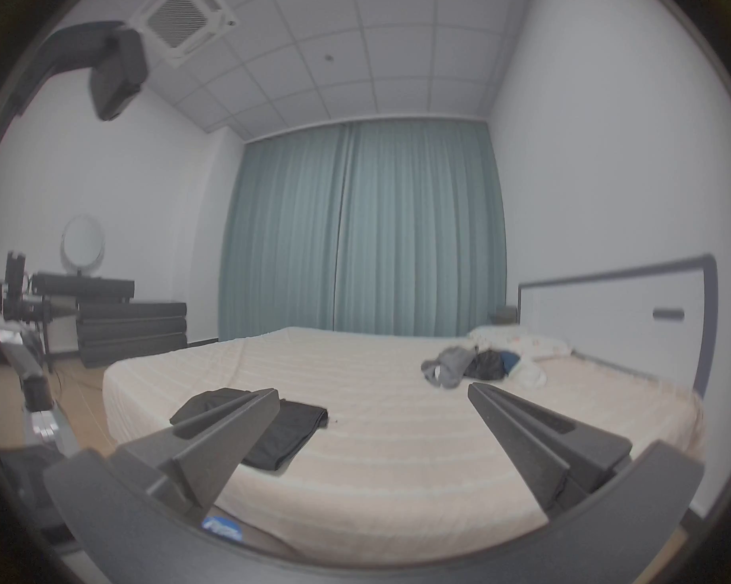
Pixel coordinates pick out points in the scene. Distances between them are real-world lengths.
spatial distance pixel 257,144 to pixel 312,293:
2.4 metres
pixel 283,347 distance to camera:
1.1 metres
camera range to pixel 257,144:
2.4 metres
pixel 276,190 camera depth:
2.2 metres
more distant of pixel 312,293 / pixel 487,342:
pixel 312,293
